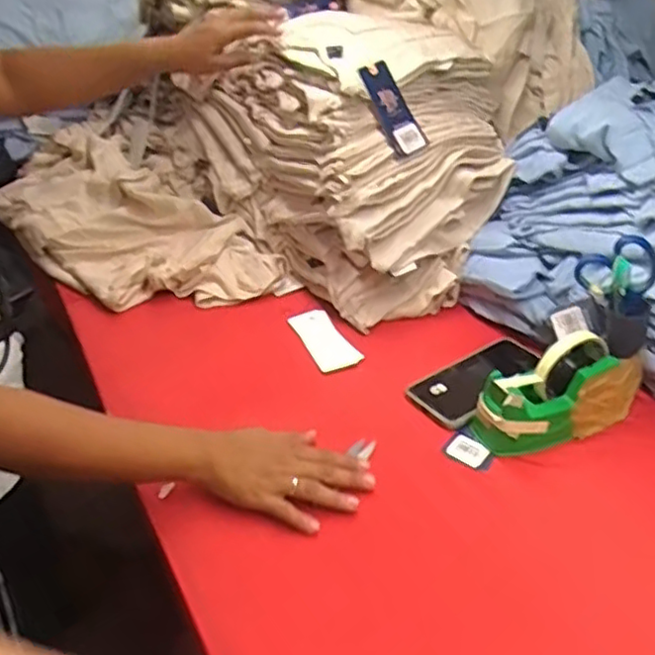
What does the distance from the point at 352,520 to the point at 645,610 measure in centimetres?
25.2

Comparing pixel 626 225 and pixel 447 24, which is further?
pixel 447 24

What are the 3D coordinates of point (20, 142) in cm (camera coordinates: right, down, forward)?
(-60.4, -36.3, 131.7)

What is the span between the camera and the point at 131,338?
2.862 feet

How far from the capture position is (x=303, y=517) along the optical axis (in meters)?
0.606

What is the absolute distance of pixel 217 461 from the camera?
0.605m

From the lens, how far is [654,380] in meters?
0.720

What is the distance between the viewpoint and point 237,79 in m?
1.022

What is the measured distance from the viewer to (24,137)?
1297 millimetres

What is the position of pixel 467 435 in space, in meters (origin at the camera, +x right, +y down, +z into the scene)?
(0.145, 0.112, 0.694)

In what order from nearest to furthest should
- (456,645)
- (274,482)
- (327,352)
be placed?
(456,645) → (274,482) → (327,352)

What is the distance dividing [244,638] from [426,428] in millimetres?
273

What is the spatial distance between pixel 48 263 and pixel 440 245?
60.7 centimetres

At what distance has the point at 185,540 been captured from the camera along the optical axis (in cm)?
59.0

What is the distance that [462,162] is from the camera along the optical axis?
86.7 cm

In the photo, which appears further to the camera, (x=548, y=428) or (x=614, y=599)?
(x=548, y=428)

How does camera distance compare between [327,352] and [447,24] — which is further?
[447,24]

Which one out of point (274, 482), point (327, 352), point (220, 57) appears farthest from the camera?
point (220, 57)

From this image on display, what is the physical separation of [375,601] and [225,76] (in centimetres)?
78.8

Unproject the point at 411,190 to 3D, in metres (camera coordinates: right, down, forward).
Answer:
(0.106, -0.173, 0.845)

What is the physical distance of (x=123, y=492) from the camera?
1453 millimetres

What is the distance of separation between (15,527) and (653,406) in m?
1.270

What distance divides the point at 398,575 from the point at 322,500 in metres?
0.094
